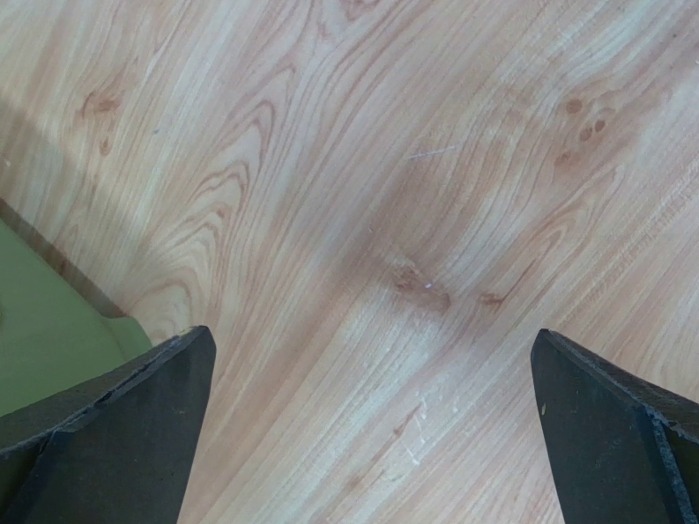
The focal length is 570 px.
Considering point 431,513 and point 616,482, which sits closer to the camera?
point 616,482

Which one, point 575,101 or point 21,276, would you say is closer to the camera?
point 575,101

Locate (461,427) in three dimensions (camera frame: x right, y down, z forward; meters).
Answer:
(0.048, 0.071, 0.242)

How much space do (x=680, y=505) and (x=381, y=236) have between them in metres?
0.174

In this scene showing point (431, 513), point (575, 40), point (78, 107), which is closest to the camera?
point (575, 40)

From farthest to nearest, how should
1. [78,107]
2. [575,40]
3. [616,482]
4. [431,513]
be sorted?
[78,107], [431,513], [575,40], [616,482]

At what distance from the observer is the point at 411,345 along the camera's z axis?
24.4 centimetres

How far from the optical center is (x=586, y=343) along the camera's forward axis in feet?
0.703

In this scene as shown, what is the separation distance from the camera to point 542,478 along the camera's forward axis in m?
0.231

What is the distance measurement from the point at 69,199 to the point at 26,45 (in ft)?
0.261

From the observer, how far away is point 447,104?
0.219 meters

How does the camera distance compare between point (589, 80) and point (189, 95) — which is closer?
point (589, 80)

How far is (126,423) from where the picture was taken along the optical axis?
0.100 metres

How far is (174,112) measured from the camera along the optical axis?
0.270m

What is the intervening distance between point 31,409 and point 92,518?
0.021 m

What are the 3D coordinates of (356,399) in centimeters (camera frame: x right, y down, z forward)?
(0.4, 6.3, 26.0)

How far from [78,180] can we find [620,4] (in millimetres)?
260

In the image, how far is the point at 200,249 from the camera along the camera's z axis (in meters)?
0.278

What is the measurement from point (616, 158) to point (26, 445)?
7.61 inches

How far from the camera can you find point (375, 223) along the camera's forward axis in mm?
240

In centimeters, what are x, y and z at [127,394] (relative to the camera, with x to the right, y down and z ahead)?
(-3.9, 2.3, 10.1)

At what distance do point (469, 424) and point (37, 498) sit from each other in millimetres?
193

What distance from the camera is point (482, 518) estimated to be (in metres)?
0.246
